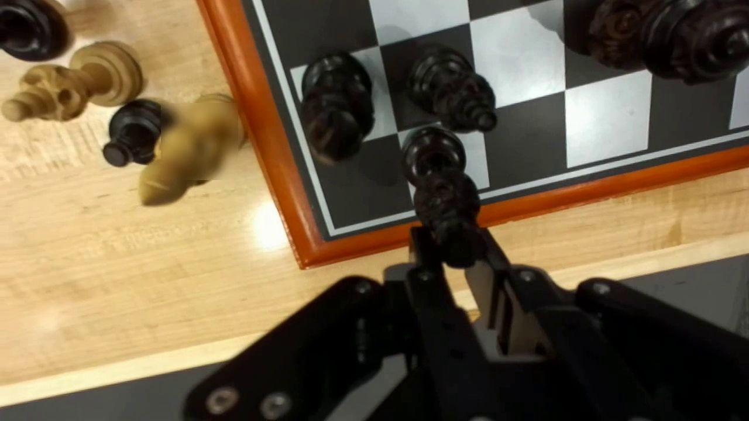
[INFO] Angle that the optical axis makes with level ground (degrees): 62
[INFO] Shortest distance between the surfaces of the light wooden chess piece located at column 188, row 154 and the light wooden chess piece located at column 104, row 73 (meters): 0.018
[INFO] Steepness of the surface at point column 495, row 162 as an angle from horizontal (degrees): 1
